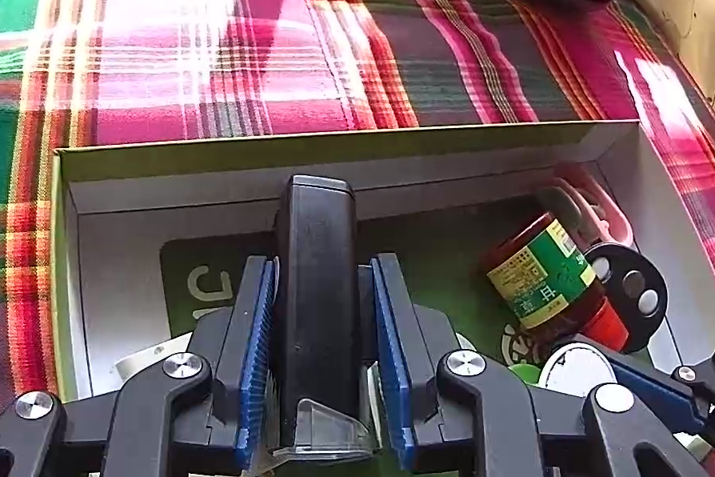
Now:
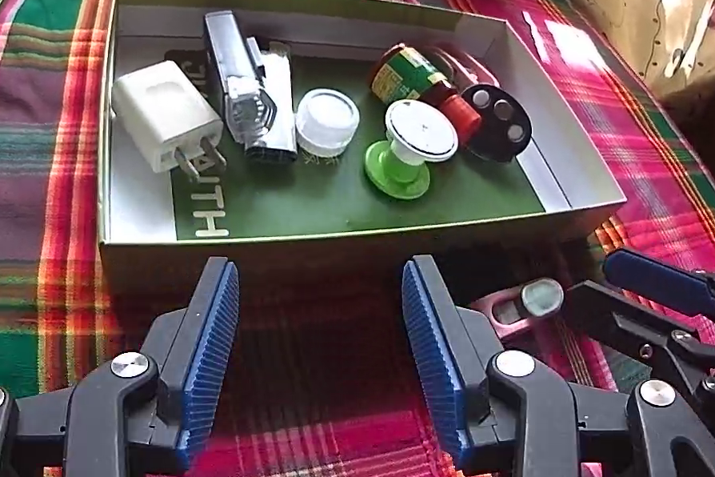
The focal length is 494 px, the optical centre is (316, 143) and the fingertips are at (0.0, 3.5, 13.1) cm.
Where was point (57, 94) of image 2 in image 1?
out of view
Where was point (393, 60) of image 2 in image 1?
[537, 242]
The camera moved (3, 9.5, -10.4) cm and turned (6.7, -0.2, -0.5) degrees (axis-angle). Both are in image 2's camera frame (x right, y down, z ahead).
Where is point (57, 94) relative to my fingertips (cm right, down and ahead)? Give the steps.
Match in image 1: out of view, so can't triangulate
Depth by eye: about 20.6 cm
Right of the camera: about -12.0 cm
Down from the camera: about -2.3 cm
Offset = (right, down, depth) - fingertips = (-12.0, -2.3, 20.6) - (0.0, 3.5, 13.1) = (-12.0, -5.8, 7.5) cm
Between the fingers? no
